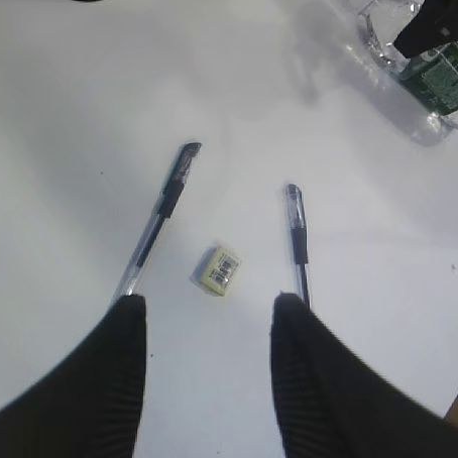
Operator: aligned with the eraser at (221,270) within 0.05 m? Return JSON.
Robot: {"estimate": false}
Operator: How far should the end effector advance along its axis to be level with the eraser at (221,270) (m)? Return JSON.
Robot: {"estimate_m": 0.226}
